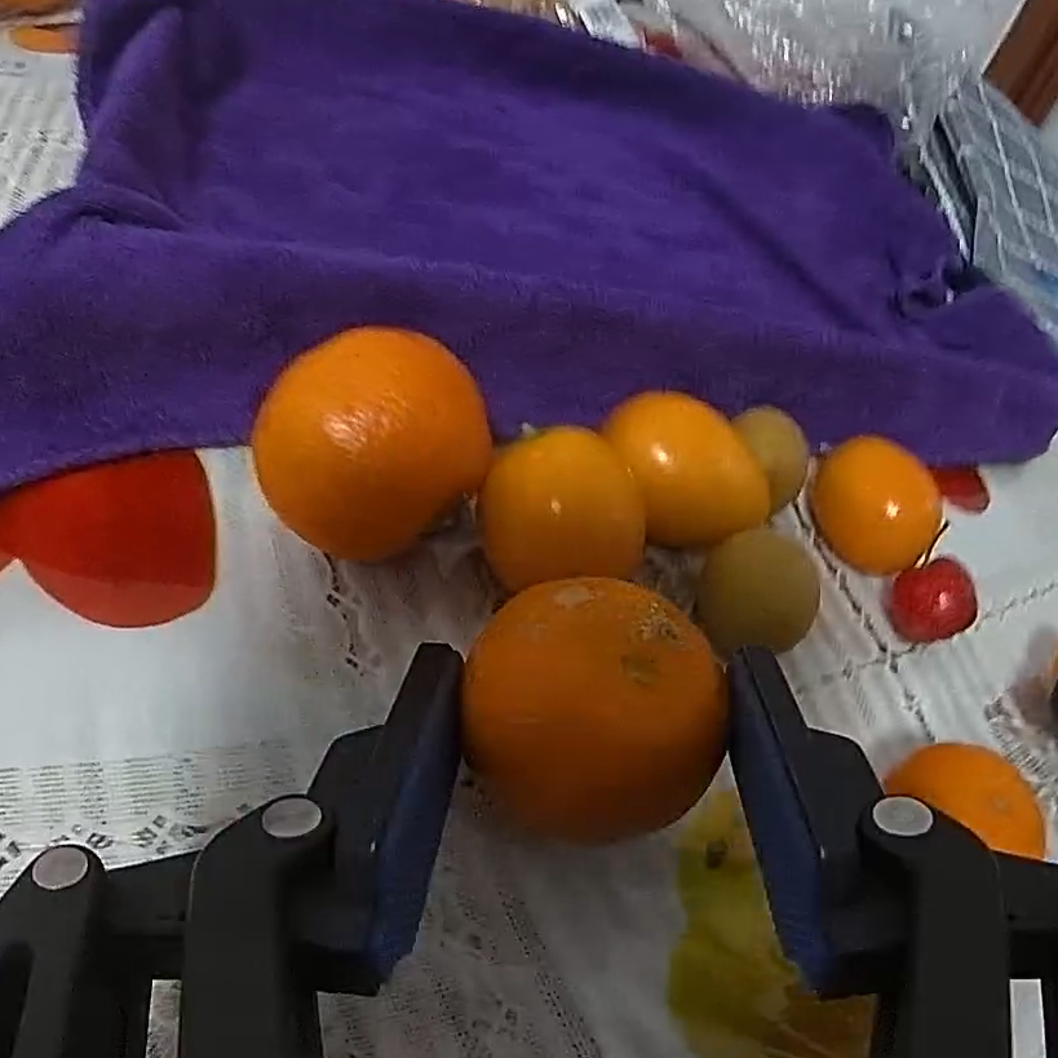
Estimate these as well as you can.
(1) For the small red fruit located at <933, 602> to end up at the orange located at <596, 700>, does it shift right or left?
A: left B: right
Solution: A
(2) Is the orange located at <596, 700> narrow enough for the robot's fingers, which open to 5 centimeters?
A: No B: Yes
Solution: B
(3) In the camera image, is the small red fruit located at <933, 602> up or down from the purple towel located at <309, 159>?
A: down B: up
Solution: A
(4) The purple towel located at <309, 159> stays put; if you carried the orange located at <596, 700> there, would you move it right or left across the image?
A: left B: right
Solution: A
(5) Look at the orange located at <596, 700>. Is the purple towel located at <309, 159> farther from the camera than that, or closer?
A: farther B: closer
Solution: A
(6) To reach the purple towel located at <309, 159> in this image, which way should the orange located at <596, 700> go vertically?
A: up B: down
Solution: A
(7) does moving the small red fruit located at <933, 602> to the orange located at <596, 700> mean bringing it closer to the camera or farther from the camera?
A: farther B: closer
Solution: B
